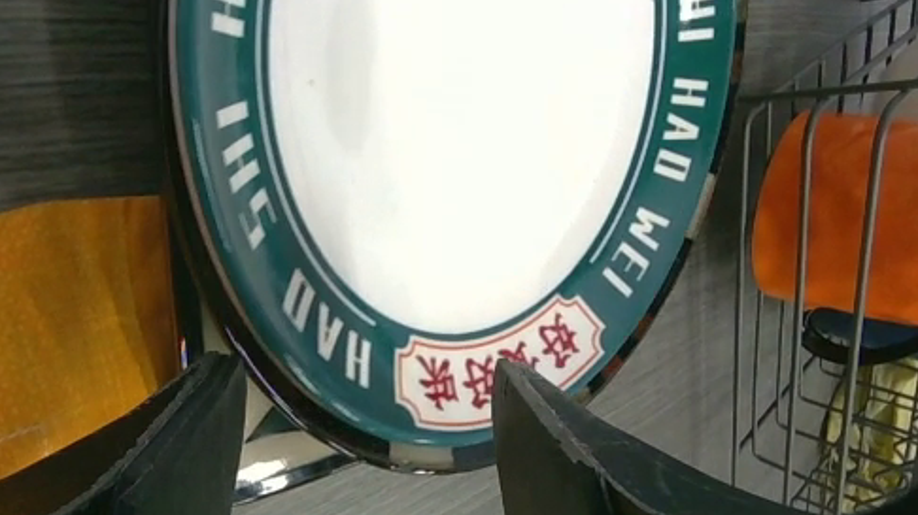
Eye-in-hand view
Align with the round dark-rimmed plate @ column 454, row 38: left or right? Easy: right.
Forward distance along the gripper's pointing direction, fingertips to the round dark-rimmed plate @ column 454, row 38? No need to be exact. I'd say 9 centimeters.
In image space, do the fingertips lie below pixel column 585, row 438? No.
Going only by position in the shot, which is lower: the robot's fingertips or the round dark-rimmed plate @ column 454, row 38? The robot's fingertips are lower in the shot.
